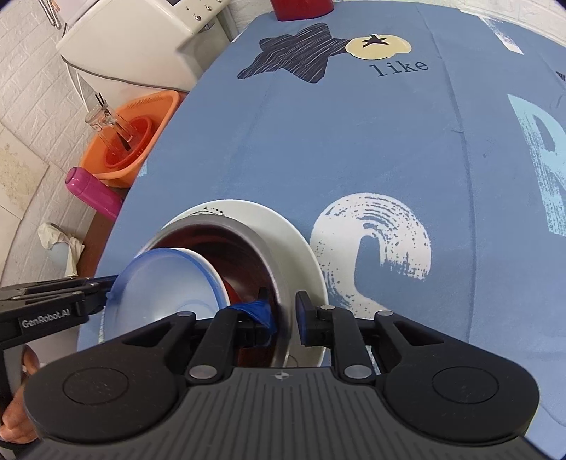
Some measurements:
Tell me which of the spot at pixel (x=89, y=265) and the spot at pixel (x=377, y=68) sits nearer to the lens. Going with the spot at pixel (x=377, y=68).
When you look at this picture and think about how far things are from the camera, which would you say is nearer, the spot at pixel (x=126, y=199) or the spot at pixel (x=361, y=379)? The closer one is the spot at pixel (x=361, y=379).
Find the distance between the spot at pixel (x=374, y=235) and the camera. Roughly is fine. Estimated at 21 cm.
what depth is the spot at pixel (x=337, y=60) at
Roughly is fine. 33 cm, roughly.
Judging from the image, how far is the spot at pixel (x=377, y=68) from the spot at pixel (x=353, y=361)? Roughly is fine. Roughly 37 cm.
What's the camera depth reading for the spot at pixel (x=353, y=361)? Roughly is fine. I'd say 6 cm.
